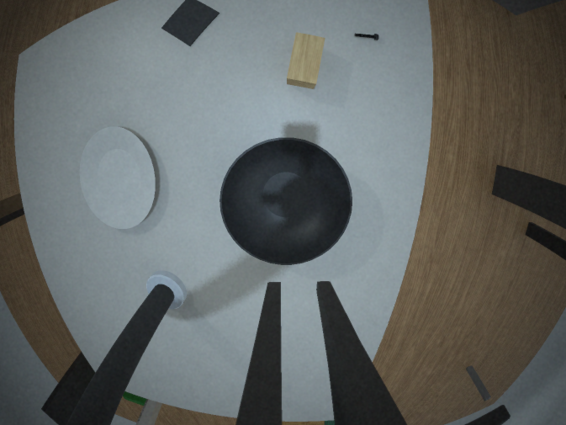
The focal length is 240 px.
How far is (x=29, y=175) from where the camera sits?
1.278ft

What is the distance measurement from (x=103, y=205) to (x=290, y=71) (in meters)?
0.424

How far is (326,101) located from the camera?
351 mm

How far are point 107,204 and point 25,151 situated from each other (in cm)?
35.4

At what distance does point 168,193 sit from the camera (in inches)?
15.86

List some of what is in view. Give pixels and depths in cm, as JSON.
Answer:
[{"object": "bolt", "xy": [374, 36], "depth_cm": 30.4}, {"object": "bowl", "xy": [286, 201], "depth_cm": 40.0}, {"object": "block", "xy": [305, 61], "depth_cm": 29.5}, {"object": "plate", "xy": [117, 177], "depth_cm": 39.0}, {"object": "tile", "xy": [190, 20], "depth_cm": 30.2}]

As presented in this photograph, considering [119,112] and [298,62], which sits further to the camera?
[119,112]

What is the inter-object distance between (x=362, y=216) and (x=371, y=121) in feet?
0.532

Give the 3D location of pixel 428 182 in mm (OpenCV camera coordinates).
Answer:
(853, -180, 1254)

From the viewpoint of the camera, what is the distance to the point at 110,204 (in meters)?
0.405

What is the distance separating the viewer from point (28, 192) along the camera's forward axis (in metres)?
0.404

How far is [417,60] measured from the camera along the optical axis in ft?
1.046

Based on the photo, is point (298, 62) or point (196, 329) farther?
point (196, 329)

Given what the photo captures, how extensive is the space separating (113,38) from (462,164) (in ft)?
5.570

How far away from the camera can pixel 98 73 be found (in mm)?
327

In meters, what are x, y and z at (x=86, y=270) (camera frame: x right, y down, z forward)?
(-0.499, 0.145, 0.467)

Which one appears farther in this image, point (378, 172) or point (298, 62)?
point (378, 172)

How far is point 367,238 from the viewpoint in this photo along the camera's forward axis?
0.422 m
